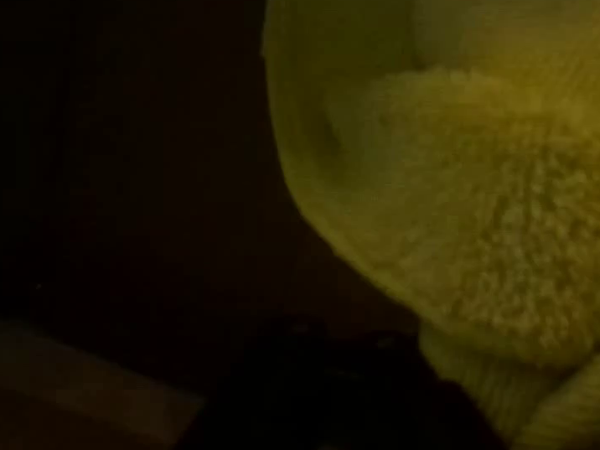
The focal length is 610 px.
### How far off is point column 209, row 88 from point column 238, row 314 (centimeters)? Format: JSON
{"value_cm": 14.8}

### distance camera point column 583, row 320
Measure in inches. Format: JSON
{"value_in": 3.4}

